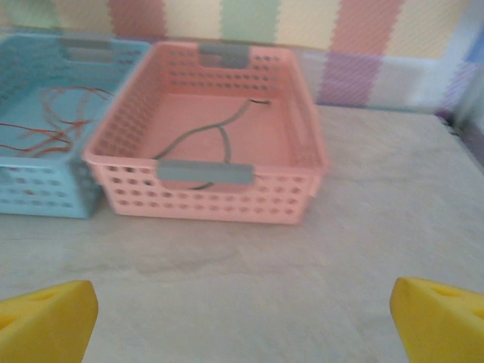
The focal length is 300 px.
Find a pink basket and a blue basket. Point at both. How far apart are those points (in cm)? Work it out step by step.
Pink basket: pixel (189, 86), depth ~ 48.5 cm
Blue basket: pixel (53, 184), depth ~ 26.1 cm
Gap in the image plane ~ 18.0 cm
Depth gap = 48.5 - 26.1 = 22.4 cm
Total distance = sqrt(gap in the image plane**2 + depth gap**2) = sqrt(18.0**2 + 22.4**2) = 28.7 cm
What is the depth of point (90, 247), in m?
0.28
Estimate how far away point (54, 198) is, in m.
0.28
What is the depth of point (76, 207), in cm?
28.5
